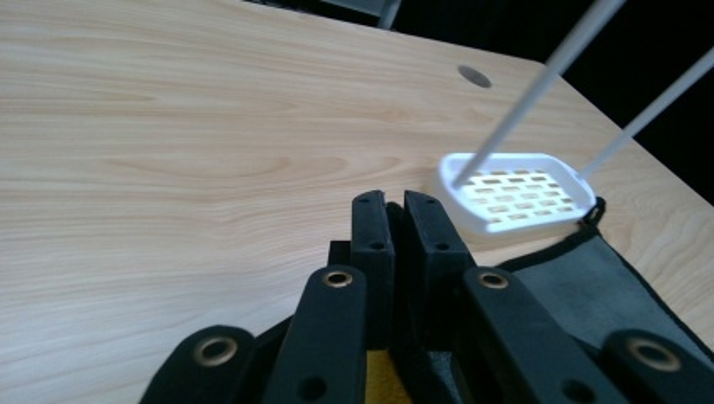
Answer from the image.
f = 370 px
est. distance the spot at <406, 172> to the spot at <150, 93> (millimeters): 185
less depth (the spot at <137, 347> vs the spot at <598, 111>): spot at <137, 347>
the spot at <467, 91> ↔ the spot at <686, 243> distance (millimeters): 277
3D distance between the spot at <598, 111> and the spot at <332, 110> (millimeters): 481
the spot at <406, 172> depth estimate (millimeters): 281
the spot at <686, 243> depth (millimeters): 373
